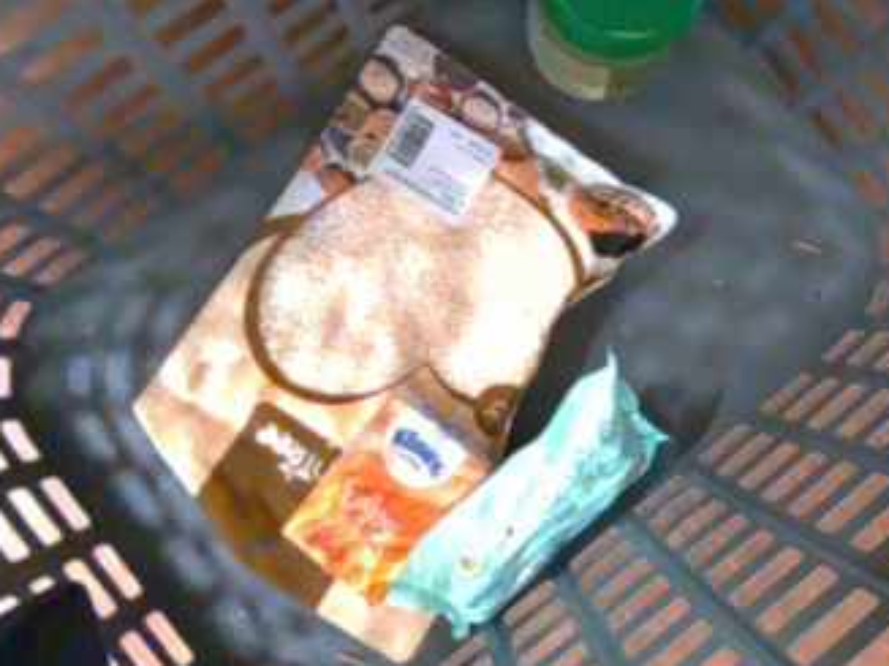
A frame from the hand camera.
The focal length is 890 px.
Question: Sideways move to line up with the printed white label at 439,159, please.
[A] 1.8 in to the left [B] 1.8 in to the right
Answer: A

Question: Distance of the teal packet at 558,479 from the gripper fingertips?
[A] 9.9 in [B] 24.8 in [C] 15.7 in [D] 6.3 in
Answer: A

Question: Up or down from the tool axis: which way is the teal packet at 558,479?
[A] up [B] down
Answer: B

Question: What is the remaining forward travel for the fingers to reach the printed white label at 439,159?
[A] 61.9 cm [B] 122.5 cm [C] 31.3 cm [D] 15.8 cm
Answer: C

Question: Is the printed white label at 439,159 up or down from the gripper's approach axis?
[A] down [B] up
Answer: A

